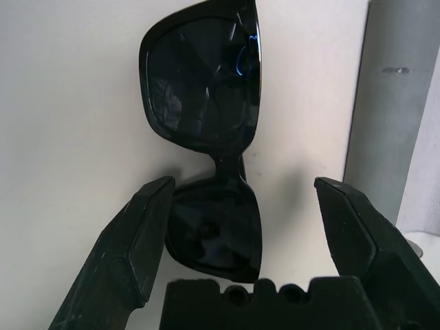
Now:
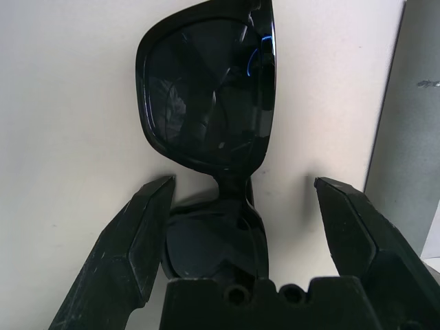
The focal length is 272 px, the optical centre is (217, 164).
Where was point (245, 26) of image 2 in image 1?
[234, 24]
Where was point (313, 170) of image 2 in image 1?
[299, 153]
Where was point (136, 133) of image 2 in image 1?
[139, 124]
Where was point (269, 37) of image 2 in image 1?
[255, 36]
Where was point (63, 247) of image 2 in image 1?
[75, 233]
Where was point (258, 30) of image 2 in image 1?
[245, 28]
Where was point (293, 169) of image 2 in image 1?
[281, 151]
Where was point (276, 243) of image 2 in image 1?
[268, 221]
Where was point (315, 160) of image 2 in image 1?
[299, 143]
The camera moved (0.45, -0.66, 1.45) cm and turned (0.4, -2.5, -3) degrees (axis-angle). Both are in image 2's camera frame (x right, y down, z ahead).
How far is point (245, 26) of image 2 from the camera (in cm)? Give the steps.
In image 1: (234, 24)
Lens distortion: small
Without the rotation = (234, 24) rotated by (-0.4, 2.5, 3) degrees = (253, 27)
Shift in x = 253 - 245 = 8 px, too small to triangulate
Depth ≈ 10.4 cm
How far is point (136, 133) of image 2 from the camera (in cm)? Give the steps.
In image 1: (139, 124)
Lens distortion: small
Without the rotation = (139, 124) rotated by (-0.4, 2.5, 3) degrees = (154, 123)
Shift in x = 154 - 136 = 18 px
Pixels from centre = 154 - 217 = -63 px
Depth = (focal length * move right - pixels from centre * move ahead) / shift = (272 * 0.45 - (-63) * 1.45) / 18 = (122.4 - (-91.35)) / 18 = 213.75 / 18 = 11.9 cm
